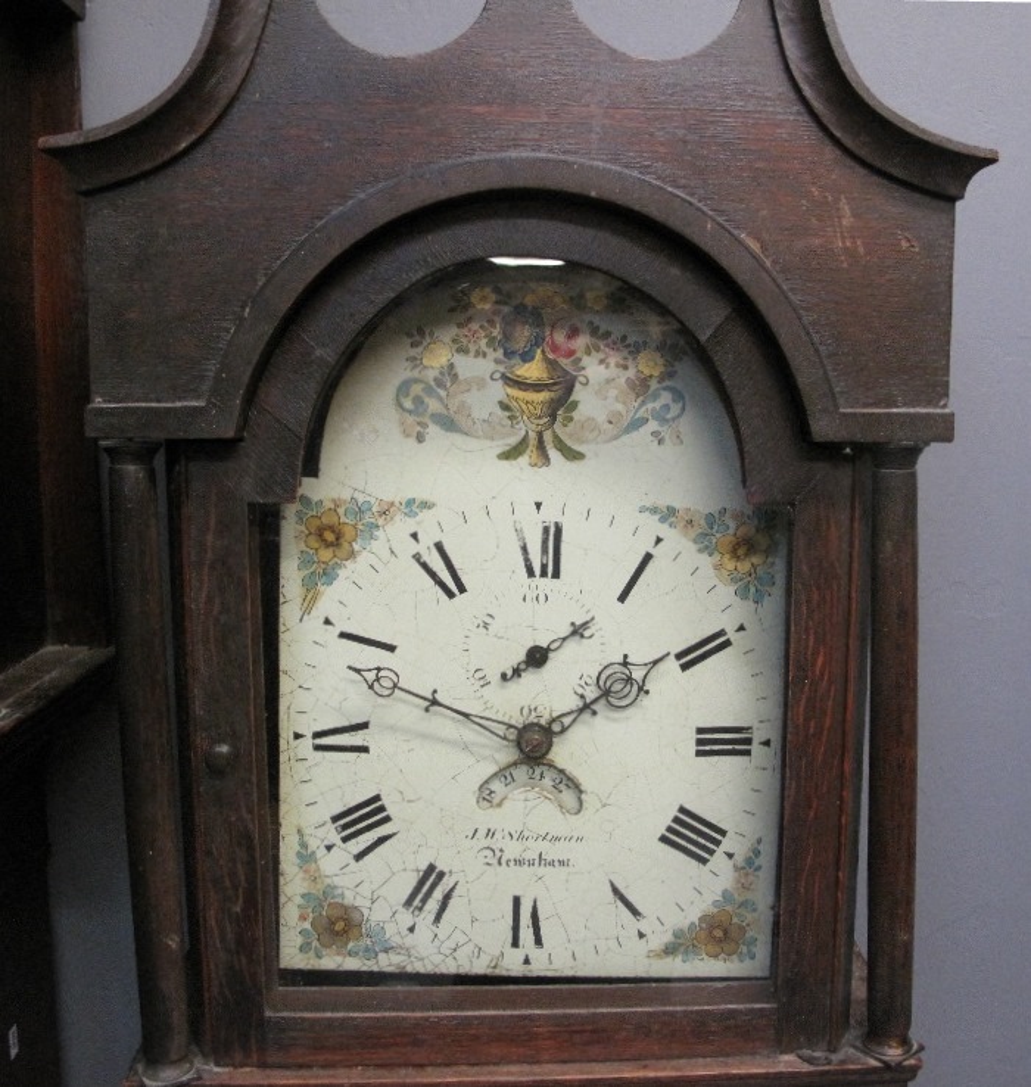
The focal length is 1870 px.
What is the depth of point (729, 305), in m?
1.06
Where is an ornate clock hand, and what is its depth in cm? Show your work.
Location: (392, 684)
Edges: (348, 667), (517, 735)
Size in pixels = √((517 − 348)² + (735 − 667)²) = 182 px
True size ≈ 10.9 cm
Distance = focal length × true size / size in pixels = 1870 × 10.9 / 182 = 112.0 cm
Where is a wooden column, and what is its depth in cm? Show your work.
Location: (148, 760)
Edges: (130, 442), (170, 1083)
Size in pixels = √((170 − 130)² + (1083 − 442)²) = 642 px
True size ≈ 37.0 cm
Distance = focal length × true size / size in pixels = 1870 × 37.0 / 642 = 107.8 cm
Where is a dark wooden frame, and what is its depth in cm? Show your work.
Location: (243, 743)
Edges: (508, 1061), (526, 195)
Size in pixels = √((526 − 508)² + (1061 − 195)²) = 866 px
True size ≈ 50.5 cm
Distance = focal length × true size / size in pixels = 1870 × 50.5 / 866 = 109.0 cm
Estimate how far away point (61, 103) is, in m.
1.26
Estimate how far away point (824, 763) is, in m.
1.10
